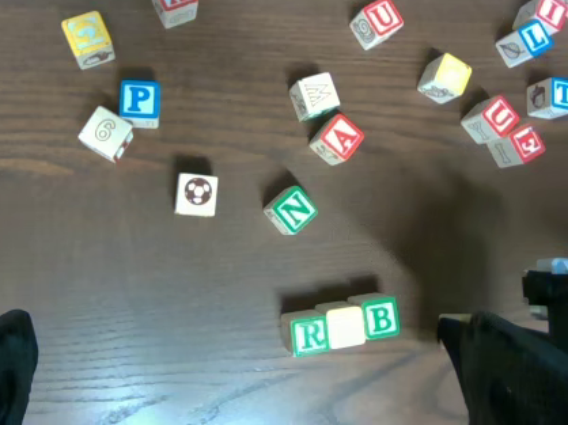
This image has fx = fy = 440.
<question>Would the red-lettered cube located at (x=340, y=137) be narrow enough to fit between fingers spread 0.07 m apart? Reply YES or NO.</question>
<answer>YES</answer>
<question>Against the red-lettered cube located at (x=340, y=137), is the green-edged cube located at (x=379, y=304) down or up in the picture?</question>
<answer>down</answer>
